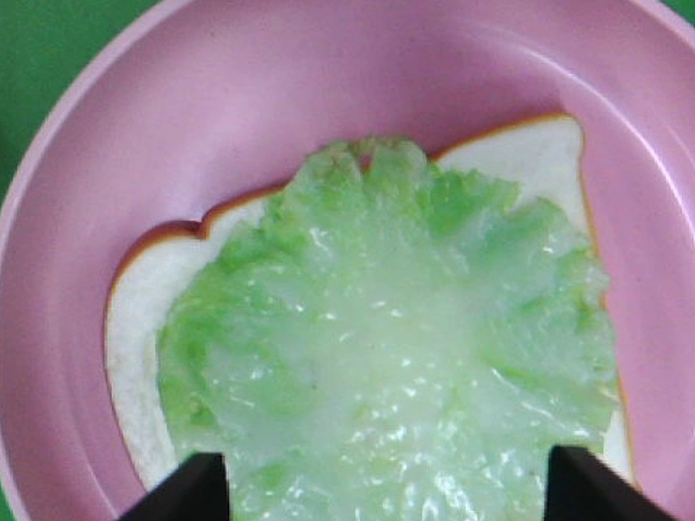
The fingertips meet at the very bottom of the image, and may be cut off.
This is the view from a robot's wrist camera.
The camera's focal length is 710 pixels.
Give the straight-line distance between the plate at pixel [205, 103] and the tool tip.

11.4 cm

